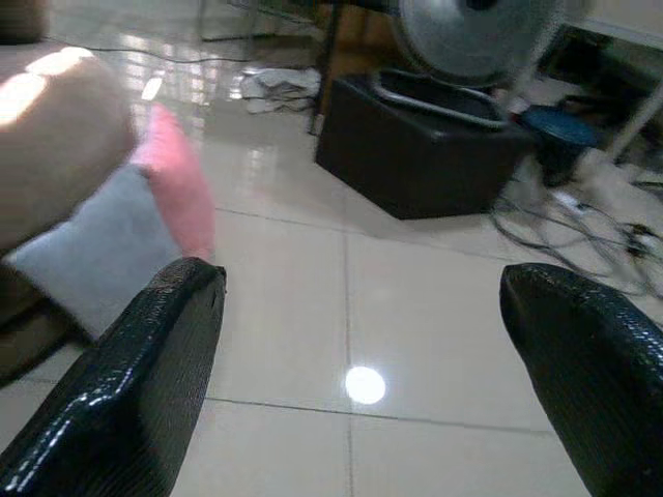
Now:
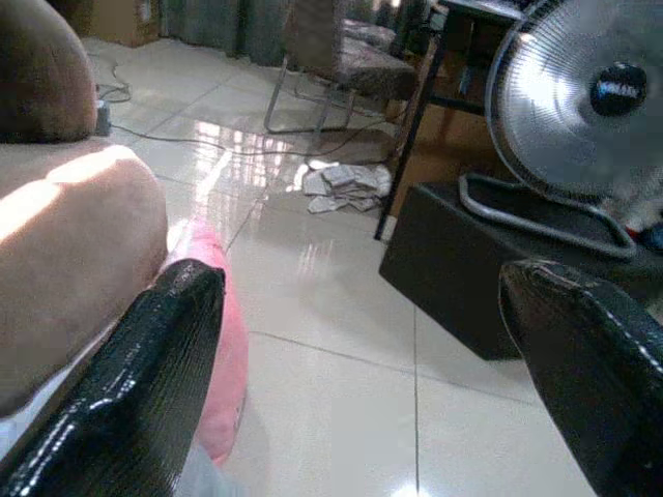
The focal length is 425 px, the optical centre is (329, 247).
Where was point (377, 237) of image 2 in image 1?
[311, 132]
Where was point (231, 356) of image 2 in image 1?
[201, 208]
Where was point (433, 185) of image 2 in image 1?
[350, 78]
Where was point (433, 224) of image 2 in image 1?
[354, 111]
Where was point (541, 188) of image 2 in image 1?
[435, 75]
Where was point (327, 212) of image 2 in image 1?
[266, 113]
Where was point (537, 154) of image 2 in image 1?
[430, 46]
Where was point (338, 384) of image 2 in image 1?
[285, 241]
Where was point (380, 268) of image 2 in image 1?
[315, 158]
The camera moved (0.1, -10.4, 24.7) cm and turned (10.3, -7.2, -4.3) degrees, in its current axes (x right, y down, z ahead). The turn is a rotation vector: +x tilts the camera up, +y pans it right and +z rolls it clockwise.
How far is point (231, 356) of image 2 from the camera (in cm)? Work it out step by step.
In image 1: (201, 208)
Lens distortion: small
With the camera's turn undone = (201, 208) rotated by (-10.3, 7.2, 4.3) degrees = (258, 277)
Shift in y = 277 - 356 = -79 px
Pixels from centre = 277 - 247 = 30 px
Depth = (focal length * move down - pixels from centre * move ahead) / shift = (425 * (-10.4) - 30 * 24.7) / (-79) = (-4420 - 741) / (-79) = -5161 / (-79) = 65.3 cm
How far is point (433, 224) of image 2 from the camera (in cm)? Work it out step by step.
In image 1: (354, 111)
Lens distortion: small
With the camera's turn undone = (354, 111) rotated by (-10.3, 7.2, 4.3) degrees = (413, 194)
Shift in y = 194 - 224 = -30 px
Pixels from centre = 194 - 247 = -53 px
Depth = (focal length * move down - pixels from centre * move ahead) / shift = (425 * (-10.4) - (-53) * 24.7) / (-30) = (-4420 - (-1309.1)) / (-30) = -3110.9 / (-30) = 103.7 cm
